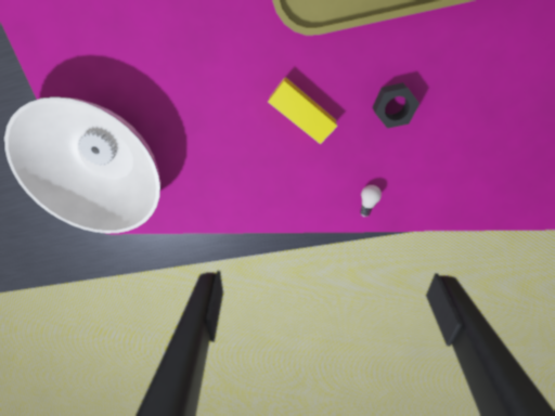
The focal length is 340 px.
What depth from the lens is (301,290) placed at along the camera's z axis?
1.728 m

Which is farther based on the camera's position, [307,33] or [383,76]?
[383,76]

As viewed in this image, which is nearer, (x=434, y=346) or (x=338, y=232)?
(x=338, y=232)

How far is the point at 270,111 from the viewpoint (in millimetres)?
376

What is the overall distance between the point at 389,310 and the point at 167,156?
5.393 ft

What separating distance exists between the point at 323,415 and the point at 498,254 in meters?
1.746

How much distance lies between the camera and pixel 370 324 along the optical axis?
6.037ft

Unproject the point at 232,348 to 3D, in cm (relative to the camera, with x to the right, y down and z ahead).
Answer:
(-27.5, 86.0, 205.9)

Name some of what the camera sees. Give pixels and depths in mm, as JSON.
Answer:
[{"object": "block", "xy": [302, 111], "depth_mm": 354}, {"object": "nut", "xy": [400, 115], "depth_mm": 358}, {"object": "bowl", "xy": [75, 178], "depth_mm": 432}, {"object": "gear", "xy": [99, 142], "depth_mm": 396}, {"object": "bulb", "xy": [370, 199], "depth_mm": 406}]

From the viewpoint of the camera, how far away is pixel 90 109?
37.1 cm

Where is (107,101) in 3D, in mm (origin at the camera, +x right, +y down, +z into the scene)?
(-193, -122, 383)

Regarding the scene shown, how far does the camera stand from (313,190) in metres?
0.430

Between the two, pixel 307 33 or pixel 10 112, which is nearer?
pixel 307 33

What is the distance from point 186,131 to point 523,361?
7.752 feet

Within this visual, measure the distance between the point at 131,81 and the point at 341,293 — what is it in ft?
5.064

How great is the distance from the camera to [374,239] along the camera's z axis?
59.36 inches

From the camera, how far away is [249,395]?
2.372 metres

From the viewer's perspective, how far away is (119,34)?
1.124 ft
